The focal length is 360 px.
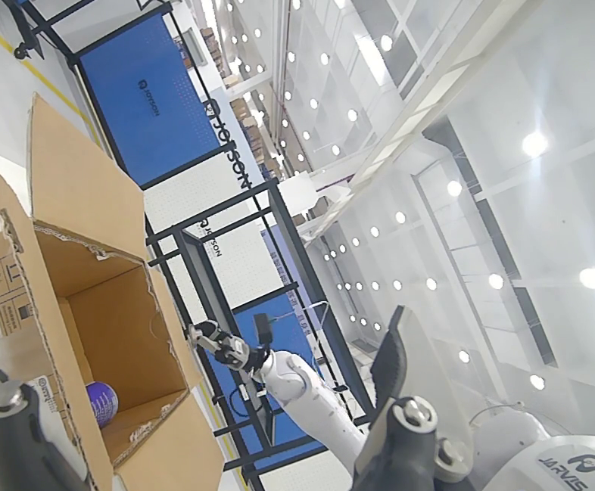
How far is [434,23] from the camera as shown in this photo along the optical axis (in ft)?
15.507

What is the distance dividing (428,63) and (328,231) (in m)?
2.712

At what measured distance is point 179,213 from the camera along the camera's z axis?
3319 mm

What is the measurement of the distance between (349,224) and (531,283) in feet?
8.716

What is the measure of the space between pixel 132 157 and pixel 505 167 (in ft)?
14.385

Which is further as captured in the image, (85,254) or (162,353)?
(162,353)

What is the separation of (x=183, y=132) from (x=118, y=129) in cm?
63.8

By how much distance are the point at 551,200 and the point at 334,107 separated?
3.130 metres

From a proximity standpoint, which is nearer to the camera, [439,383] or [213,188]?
[439,383]

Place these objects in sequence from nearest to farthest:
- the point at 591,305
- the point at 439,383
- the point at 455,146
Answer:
the point at 439,383 → the point at 591,305 → the point at 455,146

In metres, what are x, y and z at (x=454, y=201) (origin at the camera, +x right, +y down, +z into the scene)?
(2.085, -0.570, 5.493)

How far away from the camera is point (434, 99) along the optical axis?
5054mm

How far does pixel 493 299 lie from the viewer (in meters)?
5.404

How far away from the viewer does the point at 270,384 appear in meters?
0.793

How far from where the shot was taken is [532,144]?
15.482 ft

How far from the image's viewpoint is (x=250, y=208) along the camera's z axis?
341.1 cm

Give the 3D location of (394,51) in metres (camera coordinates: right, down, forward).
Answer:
(1.191, -2.418, 5.153)

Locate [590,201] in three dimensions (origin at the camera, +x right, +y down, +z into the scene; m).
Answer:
(3.055, -0.446, 4.398)

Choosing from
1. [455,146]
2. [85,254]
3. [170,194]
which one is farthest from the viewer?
[455,146]

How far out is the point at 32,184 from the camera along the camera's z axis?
0.291m

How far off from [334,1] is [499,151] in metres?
2.735

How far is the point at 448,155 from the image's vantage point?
5411 millimetres

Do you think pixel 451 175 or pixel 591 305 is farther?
pixel 451 175
